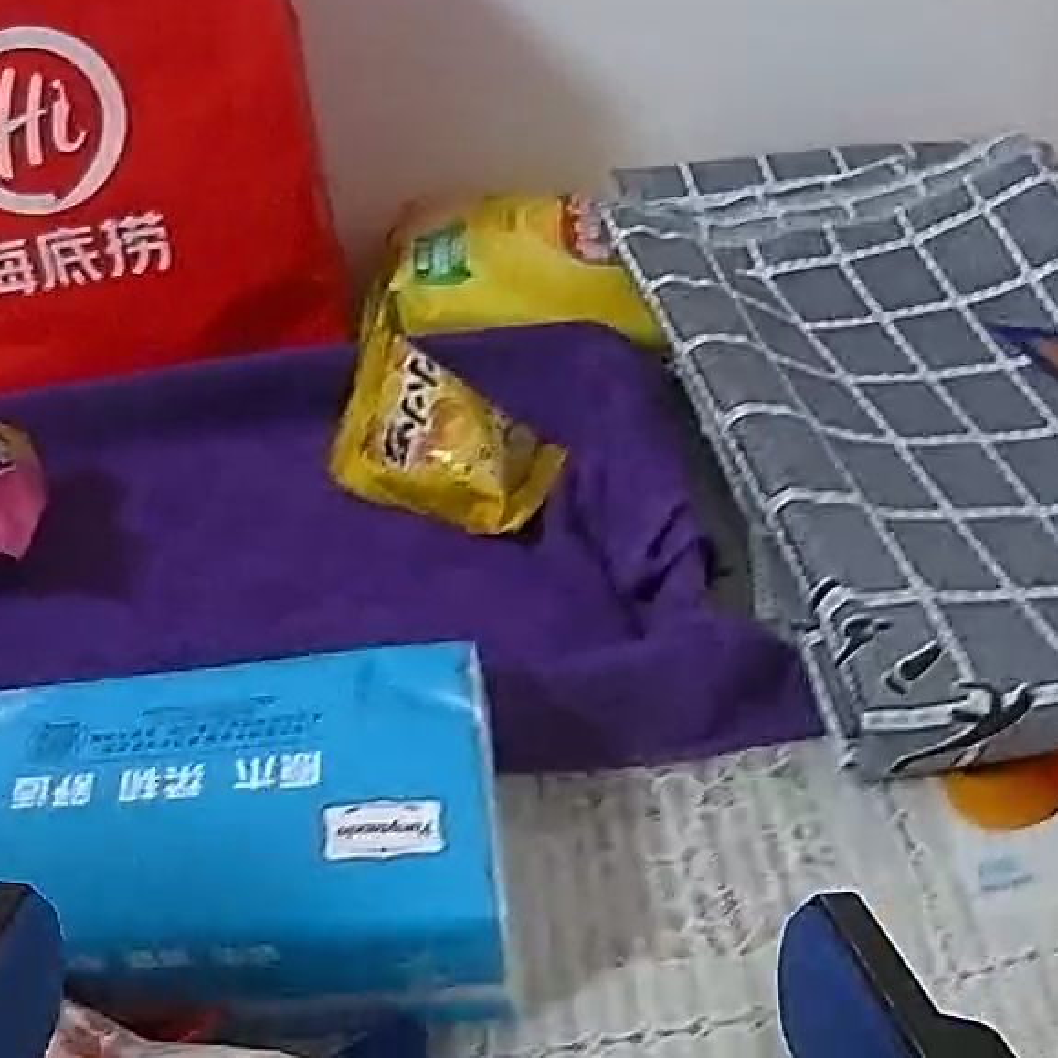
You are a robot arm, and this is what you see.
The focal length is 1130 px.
Is the yellow packet at column 421, row 439 over 0.12 metres across? (Y/N)
Answer: N
Moving the blue pack at column 269, row 843 horizontally to reach the grey checked cloth at column 909, row 472: right or left?
Answer: Right
To get the yellow packet at column 421, row 439 over to the blue pack at column 269, row 843, would it have to move closer to the camera or farther from the camera?
Answer: Closer
From the camera's view, to reach the yellow crisp bag at column 503, row 256, which way must the blue pack at column 269, row 843 travel horizontally?
Answer: Right
Reply with right or left: which side of the yellow packet at column 421, row 439 is the grey checked cloth at column 909, row 472 on in the image?
Answer: Right
If the robot picked up the yellow crisp bag at column 503, row 256, which way would it have to carry it in the image to reach the blue pack at column 269, row 843, down or up?
Answer: Down
Look at the blue pack at column 269, row 843. Is the grey checked cloth at column 909, row 472 closer to the camera than that, or farther?
Answer: Farther
